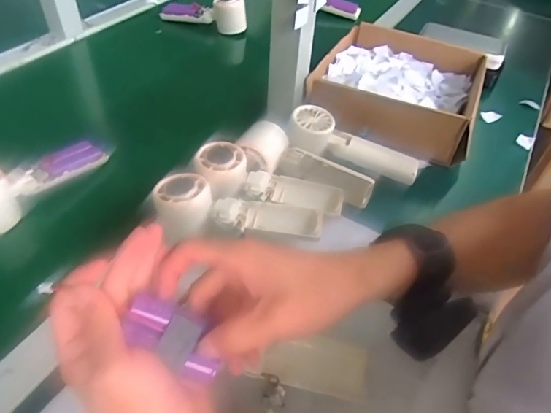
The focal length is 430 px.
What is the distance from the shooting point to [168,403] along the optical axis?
0.759 ft

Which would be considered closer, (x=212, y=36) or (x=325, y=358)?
(x=325, y=358)

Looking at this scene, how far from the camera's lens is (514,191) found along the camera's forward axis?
56.4 centimetres

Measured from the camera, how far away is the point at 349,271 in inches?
11.54

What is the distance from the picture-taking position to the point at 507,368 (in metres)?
0.29

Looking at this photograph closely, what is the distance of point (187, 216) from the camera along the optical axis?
0.41m

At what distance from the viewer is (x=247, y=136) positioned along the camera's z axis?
0.51 metres

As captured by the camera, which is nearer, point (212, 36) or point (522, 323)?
point (522, 323)

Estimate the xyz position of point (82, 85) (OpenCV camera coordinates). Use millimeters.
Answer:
(-346, -217, 766)

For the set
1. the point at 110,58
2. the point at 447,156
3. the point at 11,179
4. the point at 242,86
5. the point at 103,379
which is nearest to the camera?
the point at 103,379

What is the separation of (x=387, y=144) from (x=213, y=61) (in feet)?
1.36

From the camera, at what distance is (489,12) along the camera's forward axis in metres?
1.00

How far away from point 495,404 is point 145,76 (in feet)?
2.46

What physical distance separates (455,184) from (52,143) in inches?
25.27

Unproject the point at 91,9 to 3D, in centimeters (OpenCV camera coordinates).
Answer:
(-36.9, -39.6, 85.7)

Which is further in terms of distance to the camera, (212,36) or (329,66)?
(212,36)

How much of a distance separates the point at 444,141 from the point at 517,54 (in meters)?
0.69

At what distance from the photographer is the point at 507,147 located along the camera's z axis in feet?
1.95

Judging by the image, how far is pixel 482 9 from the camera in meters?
1.00

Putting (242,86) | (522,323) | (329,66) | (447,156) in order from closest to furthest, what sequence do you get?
(522,323), (447,156), (329,66), (242,86)

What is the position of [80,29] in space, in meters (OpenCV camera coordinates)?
(-0.332, -0.301, 0.726)

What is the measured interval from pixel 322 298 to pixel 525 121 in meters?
0.54

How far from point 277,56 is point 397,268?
32.3 cm
